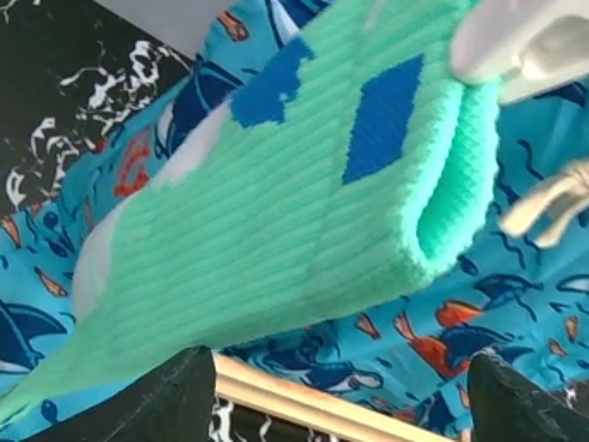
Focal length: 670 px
Operator: How far from the tips of my gripper is the mint green sock?
A. 1.9 cm
B. 4.1 cm
Robot: B
Operator: How far forward must the end effector still travel before its fingertips come level with the large blue shark-patterned cloth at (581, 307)?
A. 17.4 cm
B. 58.2 cm
C. 31.9 cm
Robot: A
Operator: Where does the large blue shark-patterned cloth sit laterally compared with the fingertips?
A. left 14.2 cm
B. right 14.2 cm
Robot: B
